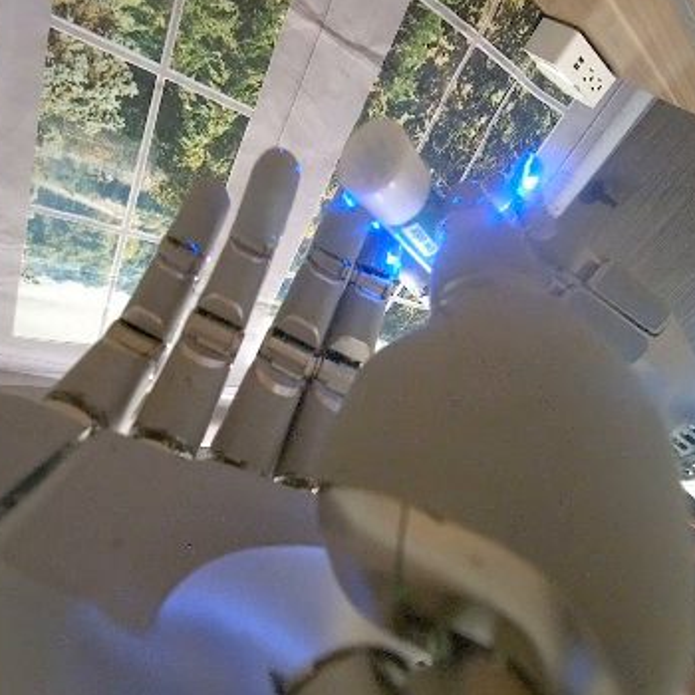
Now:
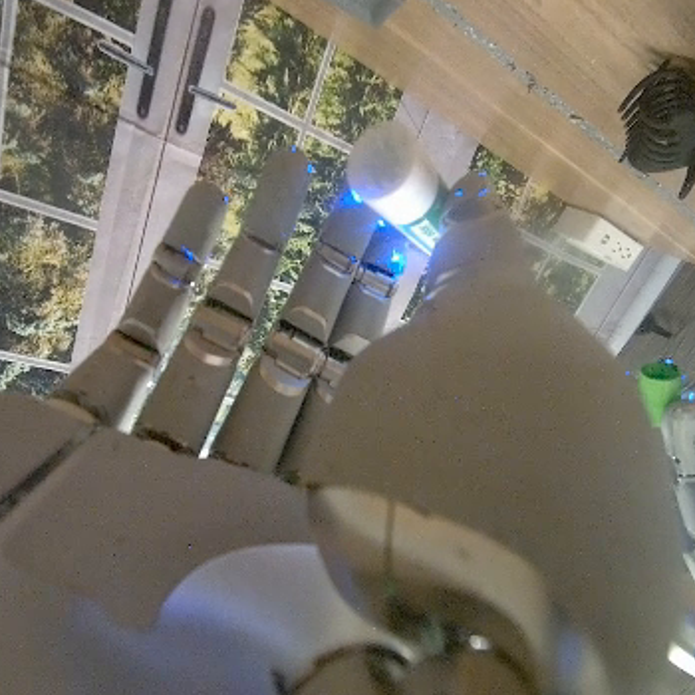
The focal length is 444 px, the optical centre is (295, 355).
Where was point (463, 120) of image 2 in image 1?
out of view
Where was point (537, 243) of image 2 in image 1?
[504, 64]
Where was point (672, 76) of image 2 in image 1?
out of view
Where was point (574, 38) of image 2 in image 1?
out of view
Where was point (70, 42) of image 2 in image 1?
out of view
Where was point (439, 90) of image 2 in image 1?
out of view
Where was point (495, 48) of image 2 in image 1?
out of view
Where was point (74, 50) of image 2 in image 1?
out of view
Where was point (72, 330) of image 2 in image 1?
out of view
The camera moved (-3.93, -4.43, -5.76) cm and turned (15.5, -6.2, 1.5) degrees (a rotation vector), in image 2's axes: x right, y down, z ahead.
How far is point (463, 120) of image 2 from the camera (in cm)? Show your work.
Same point in image 1: out of view, so can't triangulate
Depth ~ 57.4 cm
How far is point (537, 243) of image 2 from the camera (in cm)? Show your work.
Same point in image 1: (504, 64)
Lens distortion: small, but non-square pixels can throw off triangulation
Depth ~ 77.0 cm
